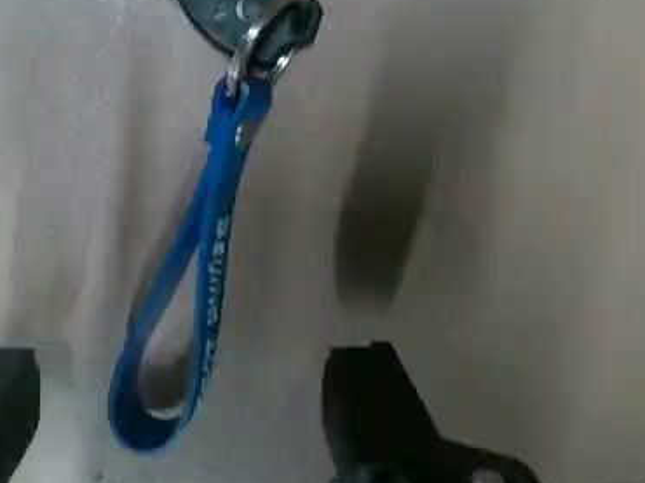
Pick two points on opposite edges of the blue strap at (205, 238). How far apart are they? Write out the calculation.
Physical size ≈ 9.9 cm
Endpoints: (136, 450), (258, 81)
Apparent size = √((258 - 136)² + (450 - 81)²) = 389 px
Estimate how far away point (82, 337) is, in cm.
17.4
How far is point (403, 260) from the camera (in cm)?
17.4
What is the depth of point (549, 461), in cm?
18.4
